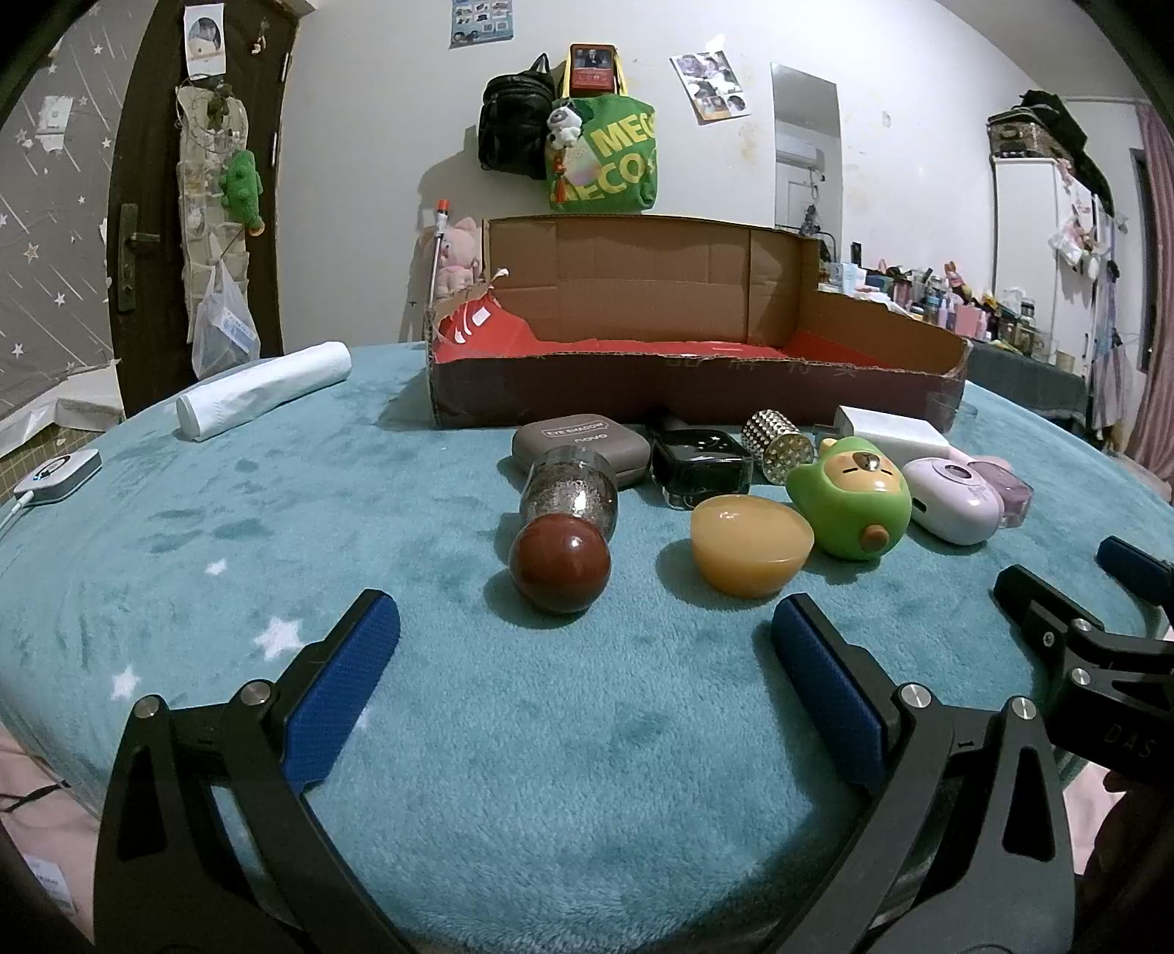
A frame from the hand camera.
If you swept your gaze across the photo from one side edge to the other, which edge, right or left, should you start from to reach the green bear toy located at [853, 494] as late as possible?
left
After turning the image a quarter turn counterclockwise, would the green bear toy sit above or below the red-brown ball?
above
